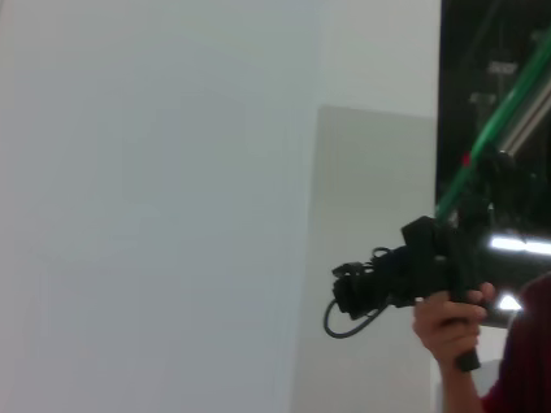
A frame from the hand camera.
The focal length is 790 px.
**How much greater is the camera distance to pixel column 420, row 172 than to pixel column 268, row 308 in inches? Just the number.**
51.1

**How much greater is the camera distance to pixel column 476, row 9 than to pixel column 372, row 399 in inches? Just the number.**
115.0

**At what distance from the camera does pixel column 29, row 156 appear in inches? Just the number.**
34.3

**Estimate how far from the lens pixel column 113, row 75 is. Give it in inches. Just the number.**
36.8

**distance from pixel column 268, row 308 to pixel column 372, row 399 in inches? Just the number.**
44.2

